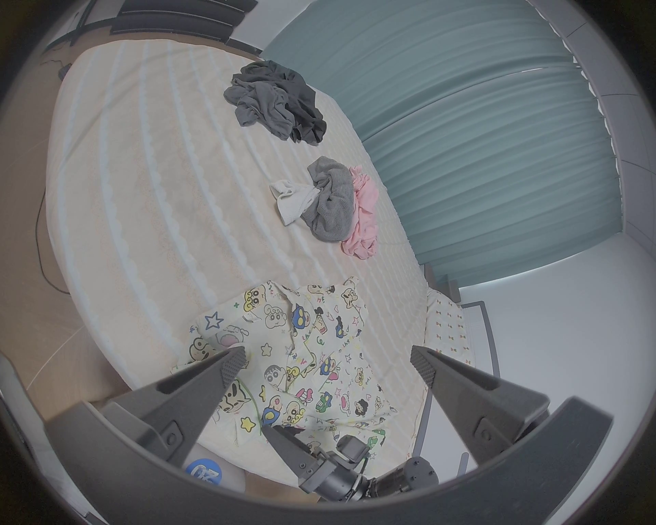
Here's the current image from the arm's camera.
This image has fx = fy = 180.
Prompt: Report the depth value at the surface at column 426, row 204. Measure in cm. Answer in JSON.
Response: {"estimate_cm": 136.0}

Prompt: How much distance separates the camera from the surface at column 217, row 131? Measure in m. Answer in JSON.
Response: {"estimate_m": 0.283}

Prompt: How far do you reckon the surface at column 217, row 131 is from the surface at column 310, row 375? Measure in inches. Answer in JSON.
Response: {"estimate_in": 20.8}

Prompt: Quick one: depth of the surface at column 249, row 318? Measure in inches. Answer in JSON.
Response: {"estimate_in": 10.1}

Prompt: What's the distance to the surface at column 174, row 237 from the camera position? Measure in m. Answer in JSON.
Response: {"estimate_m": 0.201}

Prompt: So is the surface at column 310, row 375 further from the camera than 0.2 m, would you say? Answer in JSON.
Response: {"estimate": true}

